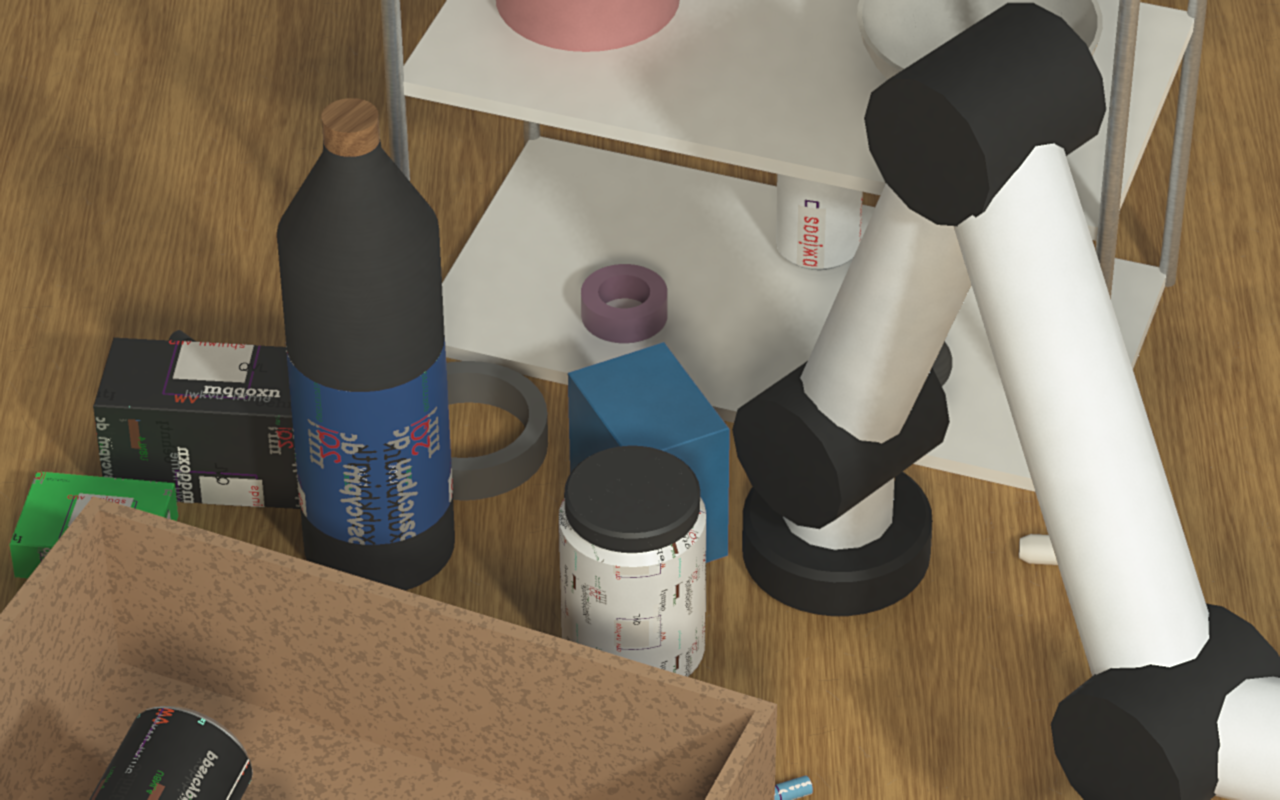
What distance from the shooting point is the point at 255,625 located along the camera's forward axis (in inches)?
82.84

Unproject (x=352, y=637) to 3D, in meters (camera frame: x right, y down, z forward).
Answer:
(-0.154, 0.127, 2.077)

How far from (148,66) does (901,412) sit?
0.71 m

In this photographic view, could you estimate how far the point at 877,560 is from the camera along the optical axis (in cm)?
218.6

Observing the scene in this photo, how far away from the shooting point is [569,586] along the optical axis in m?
2.12

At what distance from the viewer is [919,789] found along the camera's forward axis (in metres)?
2.10

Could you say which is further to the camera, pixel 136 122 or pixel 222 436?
pixel 136 122

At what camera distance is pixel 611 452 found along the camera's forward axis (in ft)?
6.96

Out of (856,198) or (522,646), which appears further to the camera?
(856,198)

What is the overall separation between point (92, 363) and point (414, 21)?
0.40 metres

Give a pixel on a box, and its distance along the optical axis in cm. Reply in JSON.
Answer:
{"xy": [199, 420], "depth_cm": 223.1}

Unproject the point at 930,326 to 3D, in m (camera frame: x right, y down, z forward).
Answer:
(0.154, -0.039, 2.047)

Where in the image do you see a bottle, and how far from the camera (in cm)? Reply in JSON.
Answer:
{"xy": [367, 360], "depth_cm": 210.0}

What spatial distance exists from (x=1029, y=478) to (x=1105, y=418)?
371mm

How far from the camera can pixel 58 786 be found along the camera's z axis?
82.82 inches

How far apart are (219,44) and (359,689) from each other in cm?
66.2

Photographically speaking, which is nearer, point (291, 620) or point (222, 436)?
point (291, 620)

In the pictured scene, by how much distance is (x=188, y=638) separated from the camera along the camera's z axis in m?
2.13

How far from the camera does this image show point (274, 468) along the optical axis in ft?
7.38
